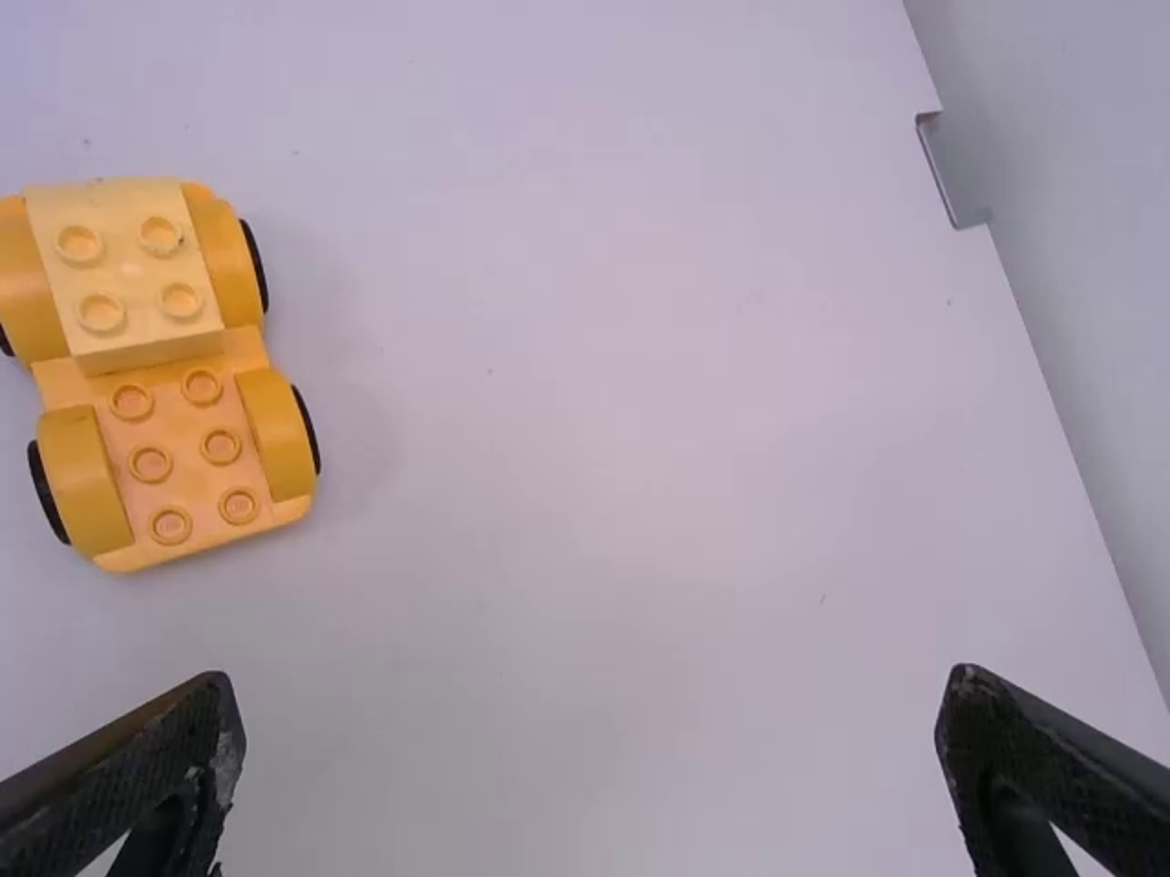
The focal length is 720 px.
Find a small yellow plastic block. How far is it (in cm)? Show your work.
Position in the image: (136, 302)
Edge pixels: (98, 181), (153, 362)
Apparent size = √((153 - 98)² + (362 - 181)²) = 189 px
Real size ≈ 4.3 cm
Distance = focal length × real size / apparent size = 720 × 4.3 / 189 = 16.4 cm
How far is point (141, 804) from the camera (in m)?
0.075
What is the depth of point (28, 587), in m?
0.174
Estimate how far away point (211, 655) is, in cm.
18.9
